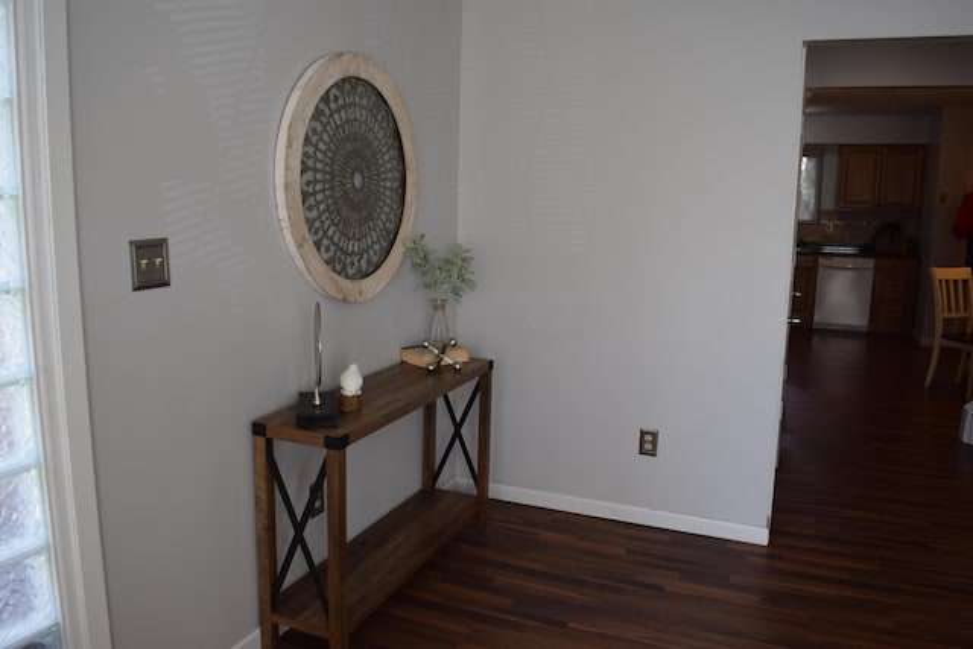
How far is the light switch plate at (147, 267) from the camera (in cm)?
193.2
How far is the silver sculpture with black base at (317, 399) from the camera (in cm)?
234.6
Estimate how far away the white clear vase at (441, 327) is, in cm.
326.4
